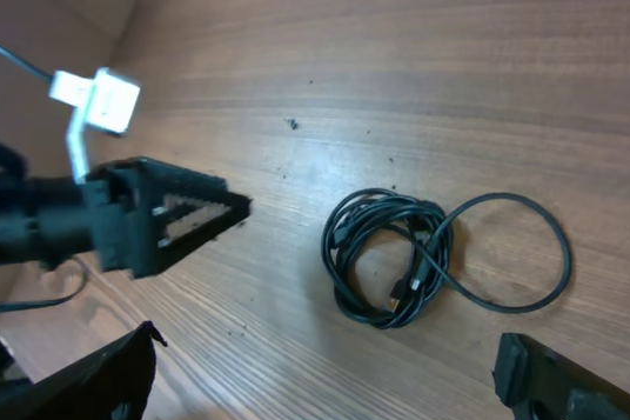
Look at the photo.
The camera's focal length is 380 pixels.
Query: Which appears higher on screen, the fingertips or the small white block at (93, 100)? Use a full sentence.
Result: The small white block at (93, 100) is higher in the image.
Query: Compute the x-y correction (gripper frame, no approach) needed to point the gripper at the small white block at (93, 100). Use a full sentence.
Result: To center the small white block at (93, 100) on the tool axis, the gripper moves 15.8cm to the left and 3.4cm up.
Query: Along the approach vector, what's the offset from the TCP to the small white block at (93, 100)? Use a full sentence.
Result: The approach-axis offset between the TCP and the small white block at (93, 100) is 18.4cm.
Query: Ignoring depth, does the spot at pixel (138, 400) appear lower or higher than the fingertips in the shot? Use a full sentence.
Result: In the shot, the spot at pixel (138, 400) appears lower than the fingertips.
